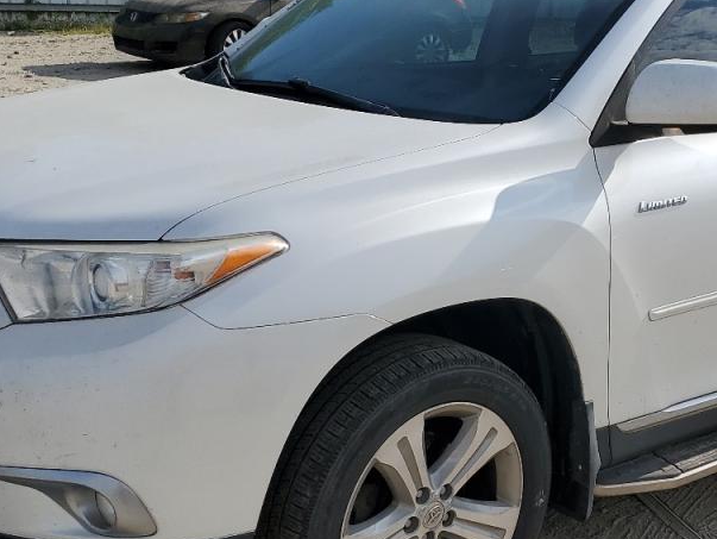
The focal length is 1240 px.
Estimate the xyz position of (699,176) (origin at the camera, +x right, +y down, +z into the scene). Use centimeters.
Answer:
(94, -26, 335)

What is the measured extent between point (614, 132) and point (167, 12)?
11.0m

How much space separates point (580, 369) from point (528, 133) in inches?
24.3

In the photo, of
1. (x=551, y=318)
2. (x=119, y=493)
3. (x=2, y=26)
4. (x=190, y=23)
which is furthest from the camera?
(x=2, y=26)

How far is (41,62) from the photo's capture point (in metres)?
14.7

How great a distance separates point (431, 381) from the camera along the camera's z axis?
9.30 ft

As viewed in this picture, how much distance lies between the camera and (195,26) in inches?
529

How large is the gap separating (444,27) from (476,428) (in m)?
1.33

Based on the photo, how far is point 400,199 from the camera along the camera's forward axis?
286cm

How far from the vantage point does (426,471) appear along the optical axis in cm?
297

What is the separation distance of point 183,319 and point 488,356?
31.5 inches

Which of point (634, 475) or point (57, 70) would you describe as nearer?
point (634, 475)

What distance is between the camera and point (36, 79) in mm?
13106

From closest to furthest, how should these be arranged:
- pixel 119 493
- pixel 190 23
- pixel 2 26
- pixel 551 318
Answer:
pixel 119 493
pixel 551 318
pixel 190 23
pixel 2 26

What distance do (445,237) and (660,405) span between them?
0.94m

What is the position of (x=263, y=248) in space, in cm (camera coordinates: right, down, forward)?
(-20, -5, 267)

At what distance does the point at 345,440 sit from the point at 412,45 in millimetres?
1435

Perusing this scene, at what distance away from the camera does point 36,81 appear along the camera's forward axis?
12.9m

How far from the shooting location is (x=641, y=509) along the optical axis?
400cm

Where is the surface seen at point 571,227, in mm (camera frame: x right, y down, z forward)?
(531, -104, 3068)

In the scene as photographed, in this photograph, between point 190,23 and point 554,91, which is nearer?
point 554,91

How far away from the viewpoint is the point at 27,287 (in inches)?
106

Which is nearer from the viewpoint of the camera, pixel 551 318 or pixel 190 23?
pixel 551 318
